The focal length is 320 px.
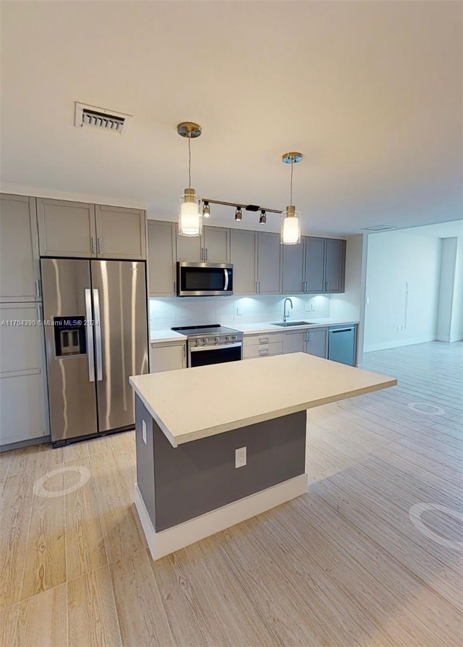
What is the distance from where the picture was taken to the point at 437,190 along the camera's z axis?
2988mm

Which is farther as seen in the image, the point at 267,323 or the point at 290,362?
the point at 267,323

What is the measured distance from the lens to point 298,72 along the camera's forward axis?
1318 millimetres

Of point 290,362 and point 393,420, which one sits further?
point 393,420

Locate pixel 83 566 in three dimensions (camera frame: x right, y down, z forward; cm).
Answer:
(-83, 136, 177)

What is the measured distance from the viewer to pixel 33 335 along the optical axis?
9.77 ft

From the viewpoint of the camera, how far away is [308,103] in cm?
154

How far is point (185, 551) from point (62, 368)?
200cm

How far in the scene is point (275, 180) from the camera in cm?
269

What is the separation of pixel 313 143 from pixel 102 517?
2.81 m

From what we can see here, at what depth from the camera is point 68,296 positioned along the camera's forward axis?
2973 mm

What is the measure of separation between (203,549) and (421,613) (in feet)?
3.72

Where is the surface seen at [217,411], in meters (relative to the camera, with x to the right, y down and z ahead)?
(-0.07, 0.43, 1.55)

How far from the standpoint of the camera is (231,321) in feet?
15.9

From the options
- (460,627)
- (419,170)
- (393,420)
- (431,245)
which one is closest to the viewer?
(460,627)

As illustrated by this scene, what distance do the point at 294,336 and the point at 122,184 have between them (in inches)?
124

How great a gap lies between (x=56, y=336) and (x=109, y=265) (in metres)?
0.85

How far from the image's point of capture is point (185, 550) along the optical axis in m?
1.88

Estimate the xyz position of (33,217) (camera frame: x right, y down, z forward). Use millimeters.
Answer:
(-1792, -962, 2861)

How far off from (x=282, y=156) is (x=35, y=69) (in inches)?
56.3

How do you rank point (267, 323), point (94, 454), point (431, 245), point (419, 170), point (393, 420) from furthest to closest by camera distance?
1. point (431, 245)
2. point (267, 323)
3. point (393, 420)
4. point (94, 454)
5. point (419, 170)

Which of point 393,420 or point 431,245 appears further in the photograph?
point 431,245

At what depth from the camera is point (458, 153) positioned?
2.12 meters
